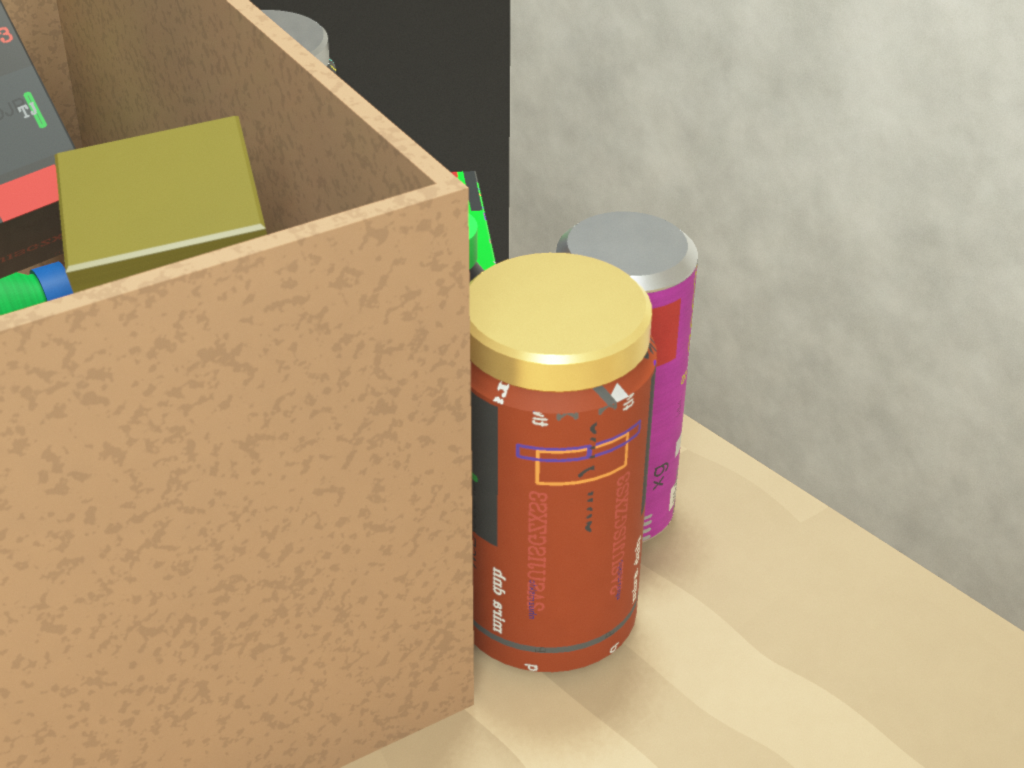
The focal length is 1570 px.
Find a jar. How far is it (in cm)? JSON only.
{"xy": [558, 457], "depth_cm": 52.4}
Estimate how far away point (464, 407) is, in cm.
49.5
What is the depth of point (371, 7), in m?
2.749
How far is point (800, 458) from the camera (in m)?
1.168
